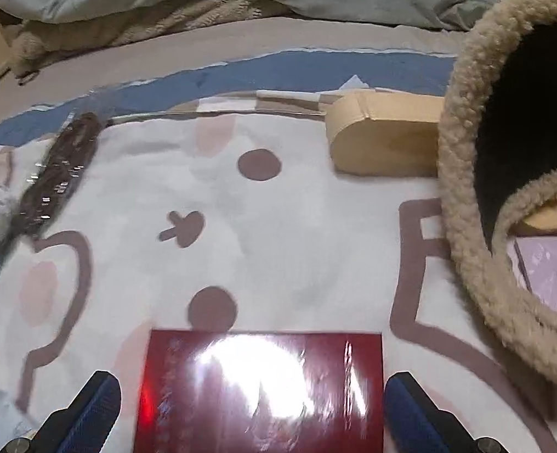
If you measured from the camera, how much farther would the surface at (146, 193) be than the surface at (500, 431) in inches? 4.1
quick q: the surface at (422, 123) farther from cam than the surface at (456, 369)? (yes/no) yes
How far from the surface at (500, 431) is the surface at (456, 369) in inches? 1.4
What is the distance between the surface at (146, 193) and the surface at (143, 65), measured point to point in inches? 10.8
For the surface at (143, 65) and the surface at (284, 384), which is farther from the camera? surface at (143, 65)
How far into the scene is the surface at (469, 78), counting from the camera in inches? 4.5
